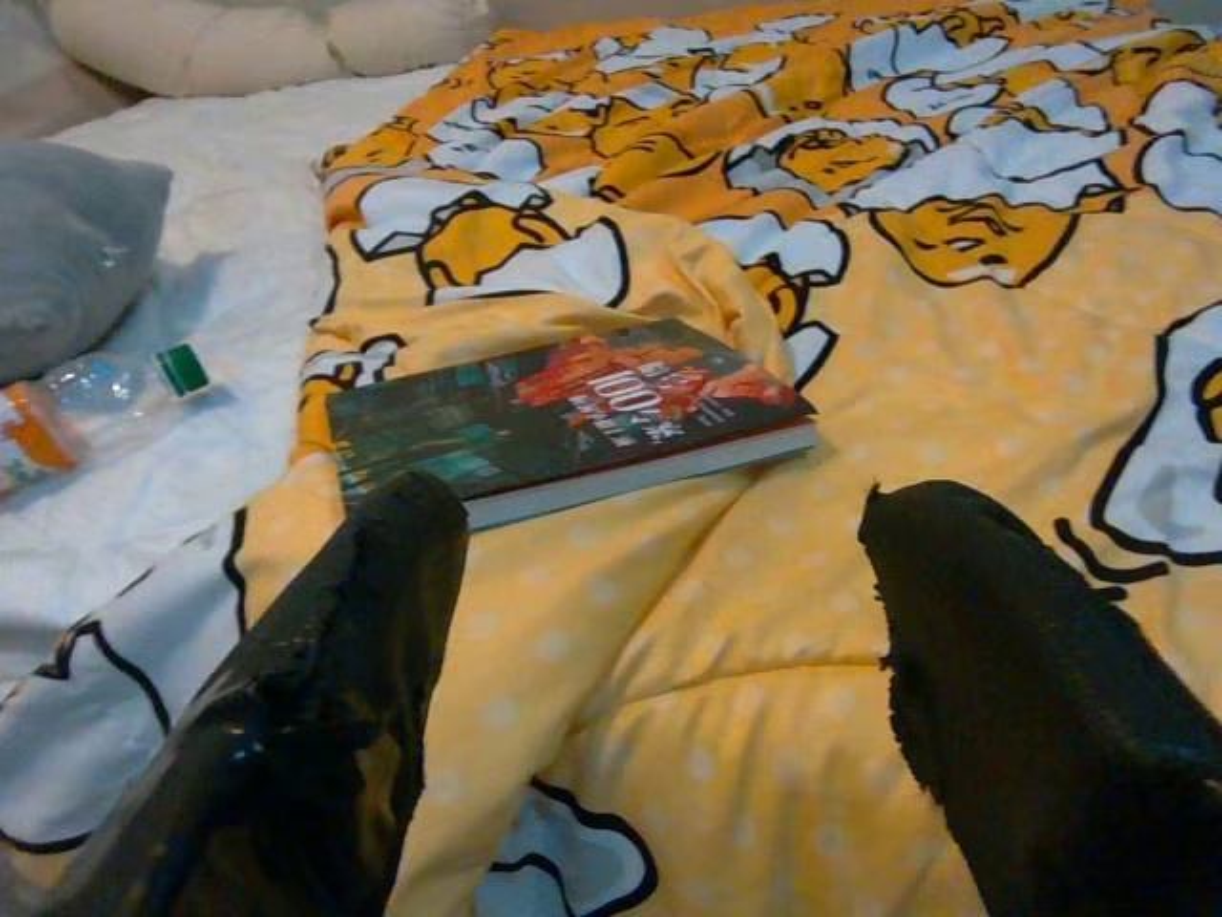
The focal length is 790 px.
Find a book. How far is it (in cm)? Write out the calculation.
Location: (537, 430)
Opposite edges: (340, 476), (770, 375)
Apparent size = sqrt((770 - 340)^2 + (476 - 375)^2) = 442 px
Physical size ≈ 19.6 cm
Distance from the camera = focal length * physical size / apparent size = 790 * 19.6 / 442 = 35.0 cm
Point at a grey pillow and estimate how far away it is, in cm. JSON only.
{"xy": [83, 214], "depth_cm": 55.2}
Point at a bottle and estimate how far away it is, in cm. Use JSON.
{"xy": [100, 405], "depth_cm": 47.5}
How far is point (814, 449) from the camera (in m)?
0.349
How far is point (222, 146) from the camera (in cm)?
106.3
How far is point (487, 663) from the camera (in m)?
0.255
